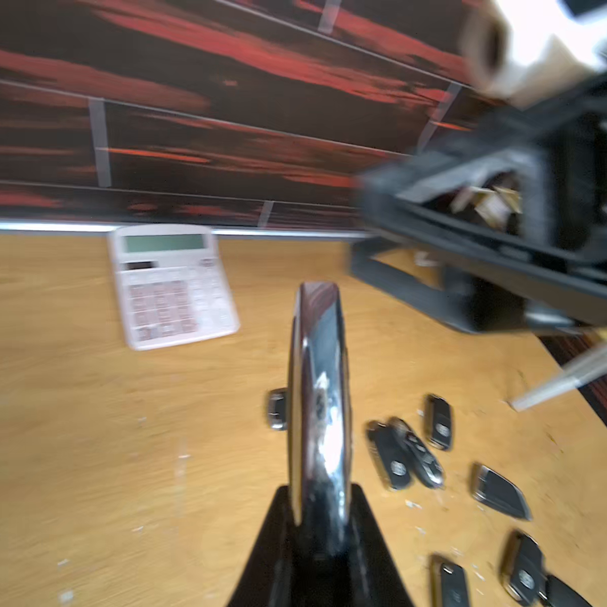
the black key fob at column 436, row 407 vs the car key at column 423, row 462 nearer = the car key
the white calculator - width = 12 cm
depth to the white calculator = 40 cm
